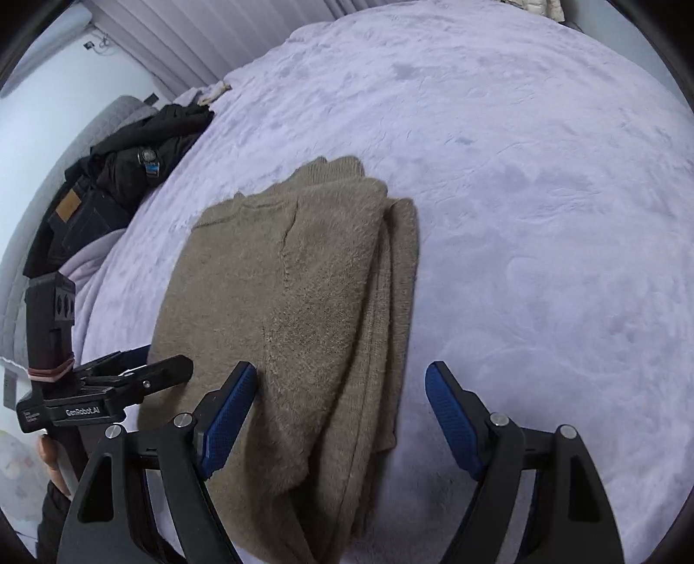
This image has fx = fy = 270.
<question>Is pixel <489, 441> in excess of 10 centimetres from the lens?</question>
<answer>No</answer>
<question>I need to know which of pixel <188, 407> and pixel <305, 387> is farther from the camera.</question>
<answer>Pixel <188, 407></answer>
<question>Camera-wise, pixel <134, 362> or pixel <314, 429>, which is closer?</question>
<answer>Pixel <314, 429></answer>
<question>Where along the depth axis is pixel <409, 473>, counting from the camera?</question>
<answer>~10.6 centimetres</answer>
<question>Pixel <351, 442> is how far from the camera?</question>
<answer>~10.3 centimetres</answer>
